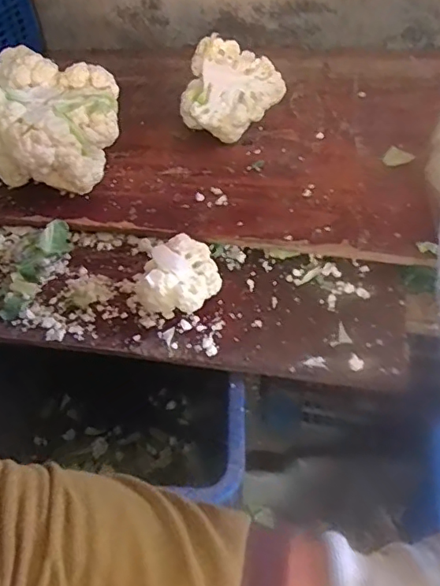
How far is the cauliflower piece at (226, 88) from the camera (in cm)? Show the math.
Endpoints: (191, 58), (283, 97)
Real size ≈ 15.7 cm
Apparent size = √((283 − 191)² + (97 − 58)²) = 100 px
Focal length ≈ 550 px
Distance from the camera = focal length × real size / apparent size = 550 × 15.7 / 100 = 86.3 cm
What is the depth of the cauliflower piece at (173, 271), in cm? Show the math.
Endpoints: (137, 298), (214, 261)
Real size ≈ 9.6 cm
Apparent size = √((214 − 137)² + (298 − 261)²) = 85 px
Distance from the camera = focal length × real size / apparent size = 550 × 9.6 / 85 = 62.1 cm
